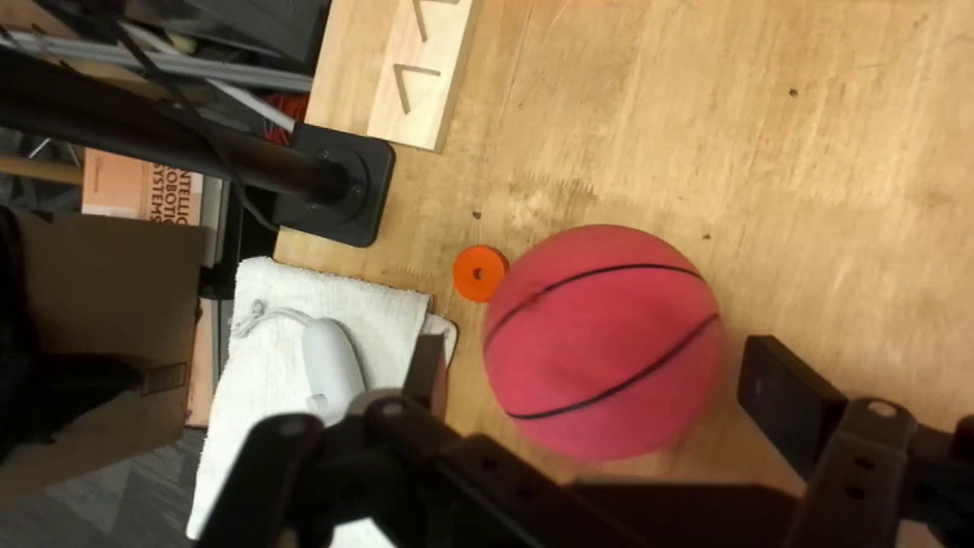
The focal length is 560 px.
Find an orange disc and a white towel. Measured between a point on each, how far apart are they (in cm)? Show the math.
Orange disc: pixel (469, 281), depth ≈ 36.0 cm
White towel: pixel (259, 380), depth ≈ 40.5 cm
Offset in the image plane ≈ 16.9 cm
Depth offset = 40.5 − 36.0 = 4.5 cm
Total distance = √(offset in the image plane² + depth offset²) = √(16.9² + 4.5²) = 17.5 cm
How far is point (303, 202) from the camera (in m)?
0.397
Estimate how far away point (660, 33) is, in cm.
34.1
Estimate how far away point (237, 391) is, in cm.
41.1
